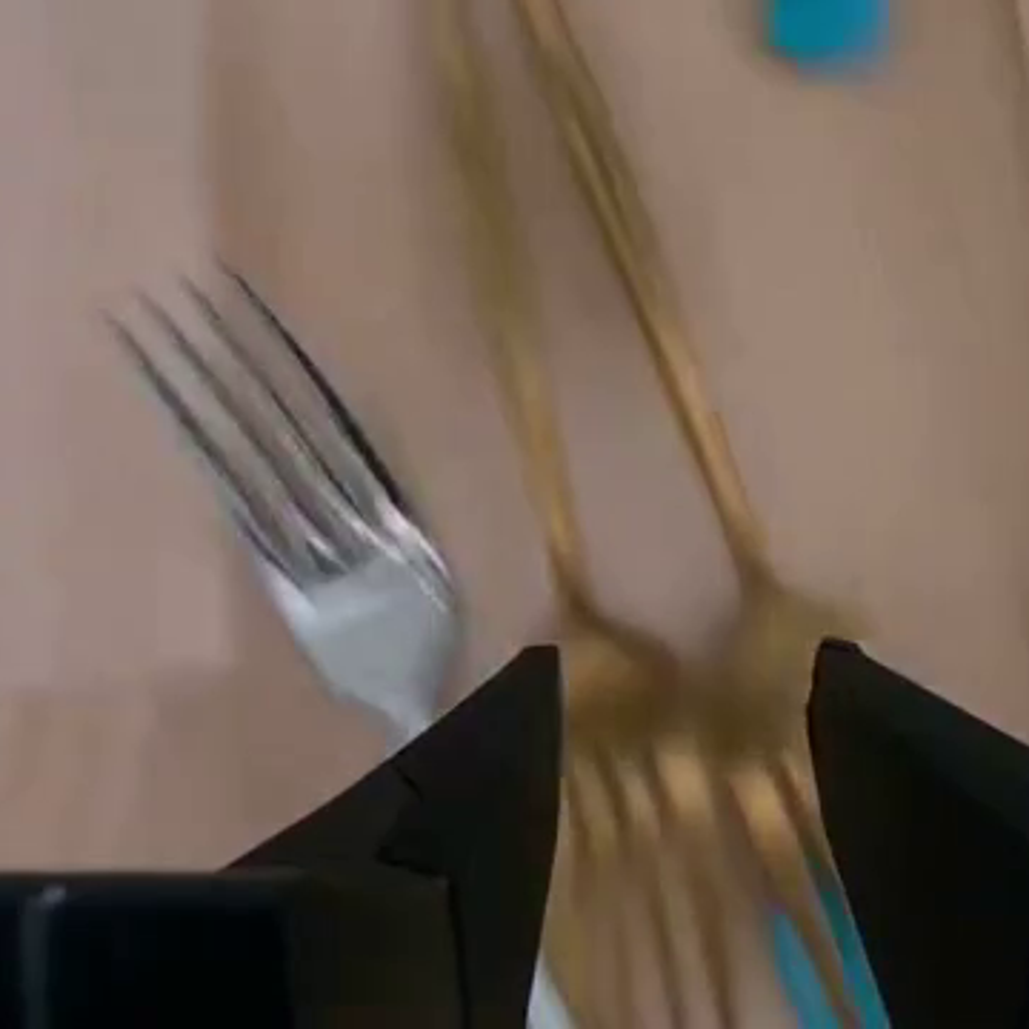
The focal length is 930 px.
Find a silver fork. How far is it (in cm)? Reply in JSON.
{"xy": [318, 530], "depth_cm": 14.5}
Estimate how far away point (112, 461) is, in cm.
15.1
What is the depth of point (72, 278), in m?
0.157
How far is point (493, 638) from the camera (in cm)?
14.1
